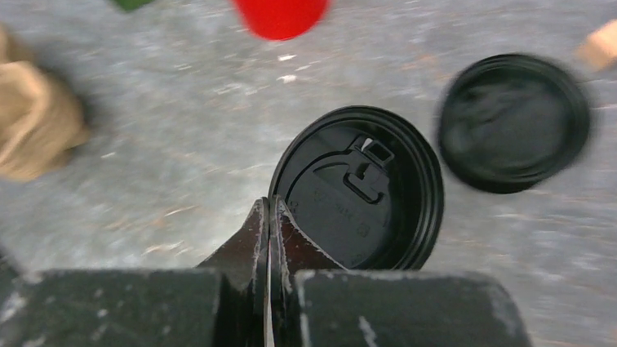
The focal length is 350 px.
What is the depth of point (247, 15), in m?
0.35
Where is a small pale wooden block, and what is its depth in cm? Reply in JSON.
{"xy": [599, 51], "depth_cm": 27.5}
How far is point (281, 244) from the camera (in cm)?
9.4
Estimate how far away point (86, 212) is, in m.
0.39
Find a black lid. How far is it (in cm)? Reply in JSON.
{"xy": [356, 181], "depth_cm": 17.1}
